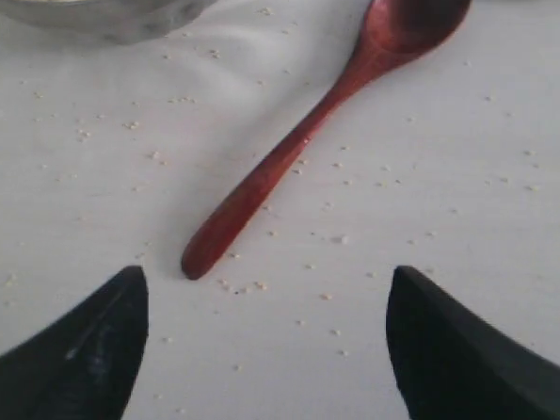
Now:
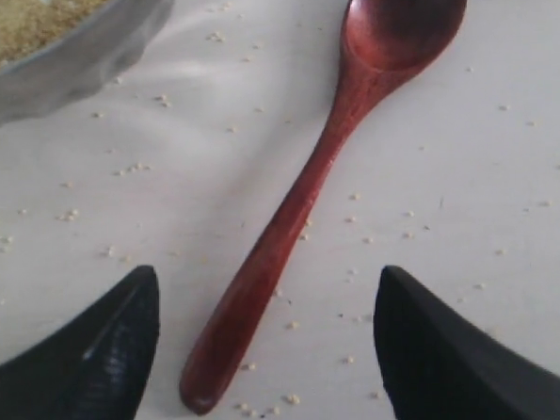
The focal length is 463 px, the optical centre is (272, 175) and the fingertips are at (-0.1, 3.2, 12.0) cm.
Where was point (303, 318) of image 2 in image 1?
[282, 229]
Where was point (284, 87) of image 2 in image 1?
[310, 56]
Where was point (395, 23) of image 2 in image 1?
[408, 16]
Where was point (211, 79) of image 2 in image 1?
[255, 43]
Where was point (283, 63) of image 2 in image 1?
[314, 38]
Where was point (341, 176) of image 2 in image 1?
[336, 130]
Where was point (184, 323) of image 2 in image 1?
[193, 215]
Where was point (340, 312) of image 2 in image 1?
[312, 231]
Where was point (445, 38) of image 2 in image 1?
[446, 32]
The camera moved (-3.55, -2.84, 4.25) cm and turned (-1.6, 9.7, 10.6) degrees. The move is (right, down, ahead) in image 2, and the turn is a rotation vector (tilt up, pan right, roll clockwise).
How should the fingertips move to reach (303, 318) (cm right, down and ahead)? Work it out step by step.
Match in image 1: (282, 229)
Lens distortion: small
Corrected for the turn = (282, 229) rotated by (1.6, -9.7, -10.6) degrees = (212, 221)
Parallax in y = 221 - 318 = -97 px
Pixels from centre = 221 - 175 = 46 px
Depth = (focal length · move down - pixels from centre · move ahead) / parallax = (463 · (-2.84) - 46 · 4.25) / (-97) = (-1314.92 - 195.5) / (-97) = -1510.42 / (-97) = 15.6 cm
Right of the camera = (x - centre x) · depth / focal length = (303 - 272) · 15.6 / 463 = 1.0 cm
Down from the camera = (y - centre y) · depth / focal length = (318 - 175) · 15.6 / 463 = 4.8 cm
Offset = (right, down, depth) - fingertips = (1.0, 4.8, 15.6) - (-0.1, 3.2, 12.0) = (1.1, 1.6, 3.6) cm
Would closing now pinch that exact spot? no
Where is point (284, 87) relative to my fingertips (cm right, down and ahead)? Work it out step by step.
Match in image 1: (310, 56)
Lens distortion: small
Corrected for the turn = (310, 56) rotated by (1.6, -9.7, -10.6) degrees = (208, 44)
Parallax in x = 208 - 284 = -76 px
Pixels from centre = 208 - 272 = -64 px
Depth = (focal length · move right - pixels from centre · move ahead) / parallax = (463 · (-3.55) - (-64) · 4.25) / (-76) = (-1643.65 - (-272)) / (-76) = -1371.65 / (-76) = 18.0 cm
Right of the camera = (x - centre x) · depth / focal length = (284 - 272) · 18.0 / 463 = 0.5 cm
Down from the camera = (y - centre y) · depth / focal length = (87 - 175) · 18.0 / 463 = -3.4 cm
Offset = (right, down, depth) - fingertips = (0.5, -3.4, 18.0) - (-0.1, 3.2, 12.0) = (0.6, -6.6, 6.0) cm
Would closing now pinch that exact spot? no
